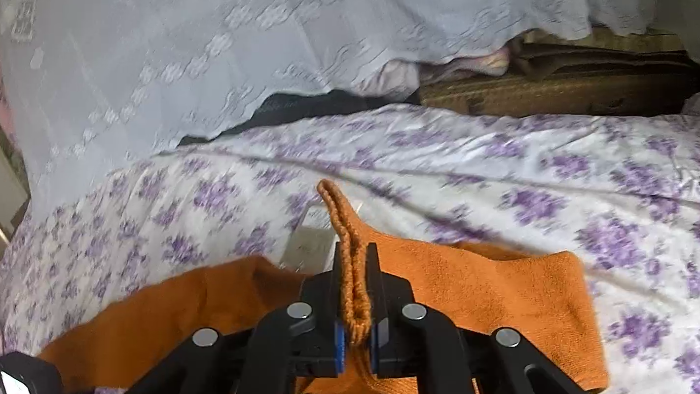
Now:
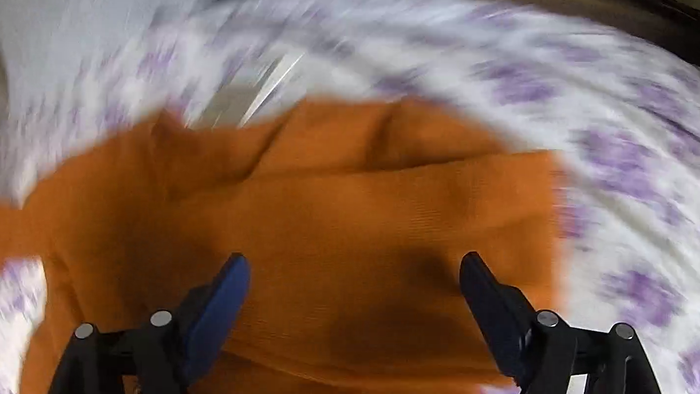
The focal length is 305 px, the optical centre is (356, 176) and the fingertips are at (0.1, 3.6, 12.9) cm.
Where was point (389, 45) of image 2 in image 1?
[434, 188]
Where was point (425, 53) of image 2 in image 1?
[463, 192]
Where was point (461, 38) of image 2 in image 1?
[488, 174]
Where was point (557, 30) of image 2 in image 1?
[556, 144]
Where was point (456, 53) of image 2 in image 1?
[485, 189]
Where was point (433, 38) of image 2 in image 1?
[466, 177]
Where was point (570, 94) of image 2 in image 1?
[572, 203]
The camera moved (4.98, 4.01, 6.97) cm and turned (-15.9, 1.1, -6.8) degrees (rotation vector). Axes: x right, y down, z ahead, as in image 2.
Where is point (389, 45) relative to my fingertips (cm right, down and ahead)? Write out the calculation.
Match in image 1: (434, 188)
Lens distortion: too large to triangulate
Depth ≈ 22.1 cm
Right of the camera ≈ 2.6 cm
Down from the camera ≈ -10.2 cm
Offset = (right, down, depth) - fingertips = (2.6, -10.2, 22.1) - (0.1, 3.6, 12.9) = (2.5, -13.8, 9.2) cm
If I closed now, would that point be between the fingertips? no
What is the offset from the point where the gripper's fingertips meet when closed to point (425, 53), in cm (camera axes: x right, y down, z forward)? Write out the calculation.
Match in image 1: (463, 192)
Lens distortion: too large to triangulate
Depth ≈ 21.0 cm
Right of the camera ≈ 5.2 cm
Down from the camera ≈ -9.2 cm
Offset = (right, down, depth) - fingertips = (5.2, -9.2, 21.0) - (0.1, 3.6, 12.9) = (5.1, -12.8, 8.1) cm
If I closed now, would that point be between the fingertips? no
